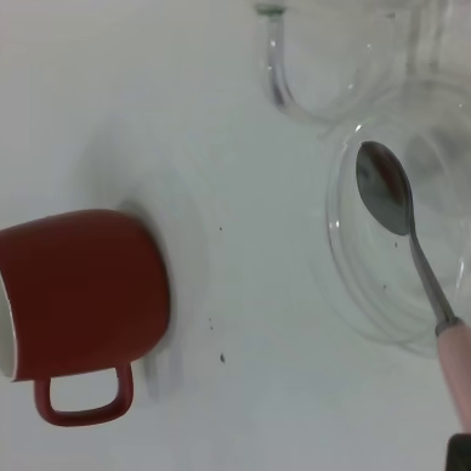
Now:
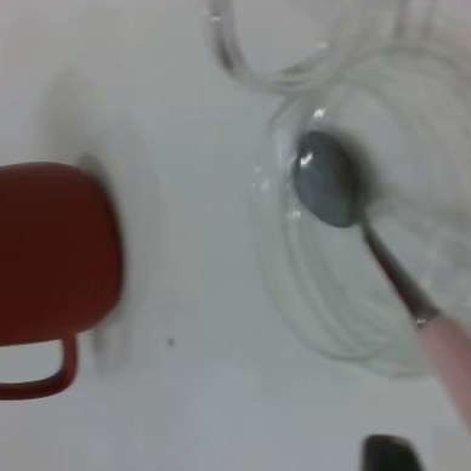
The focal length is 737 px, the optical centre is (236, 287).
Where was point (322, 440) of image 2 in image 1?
[375, 427]
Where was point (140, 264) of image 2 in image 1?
[187, 292]
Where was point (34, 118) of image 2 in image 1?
[73, 172]
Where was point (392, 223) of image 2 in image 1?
[423, 228]
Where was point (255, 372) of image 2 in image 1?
[307, 375]
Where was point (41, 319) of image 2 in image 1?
[103, 351]
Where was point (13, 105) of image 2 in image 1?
[51, 162]
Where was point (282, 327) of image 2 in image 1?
[329, 331]
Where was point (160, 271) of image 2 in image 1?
[208, 296]
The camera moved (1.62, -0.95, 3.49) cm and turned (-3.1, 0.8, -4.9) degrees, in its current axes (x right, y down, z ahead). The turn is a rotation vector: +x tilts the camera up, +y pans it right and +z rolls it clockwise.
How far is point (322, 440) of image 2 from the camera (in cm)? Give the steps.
Same point in image 1: (375, 427)
Lens distortion: small
With the camera's turn undone = (375, 427) rotated by (3.1, -0.8, 4.9) degrees = (353, 397)
Parallax in y = 397 - 440 = -43 px
Pixels from centre = 397 - 287 = 110 px
Depth = (focal length * move down - pixels from centre * move ahead) / parallax = (737 * (-0.95) - 110 * 3.49) / (-43) = (-700.15 - 383.9) / (-43) = -1084.05 / (-43) = 25.2 cm
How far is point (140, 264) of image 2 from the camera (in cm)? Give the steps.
Same point in image 1: (187, 292)
Lens distortion: small
With the camera's turn undone = (187, 292) rotated by (3.1, -0.8, 4.9) degrees = (178, 247)
Parallax in x = 178 - 140 = 38 px
Pixels from centre = 178 - 236 = -58 px
Depth = (focal length * move right - pixels from centre * move ahead) / parallax = (737 * 1.62 - (-58) * 3.49) / 38 = (1193.94 - (-202.42)) / 38 = 1396.36 / 38 = 36.7 cm
